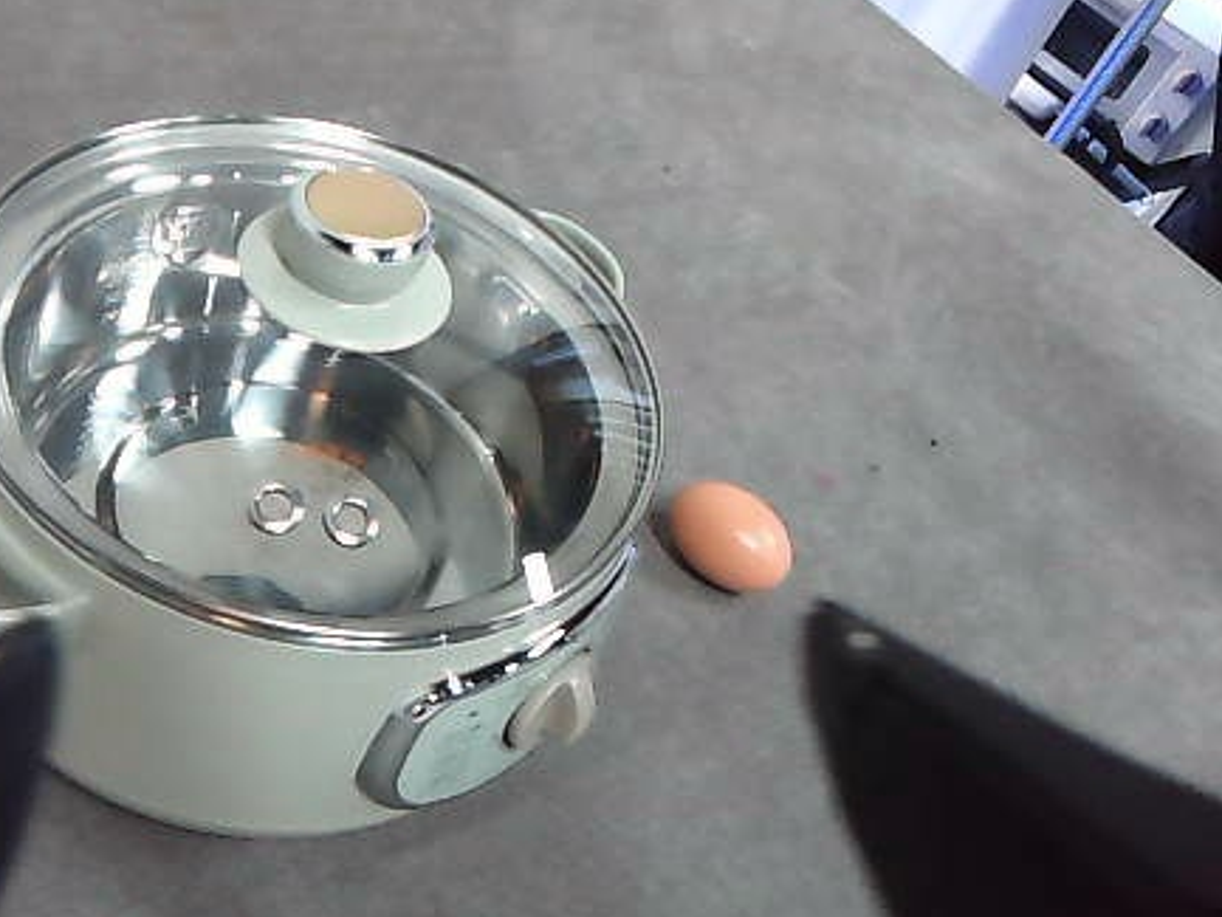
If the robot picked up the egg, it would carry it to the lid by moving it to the left in the frame.
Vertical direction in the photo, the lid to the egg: down.
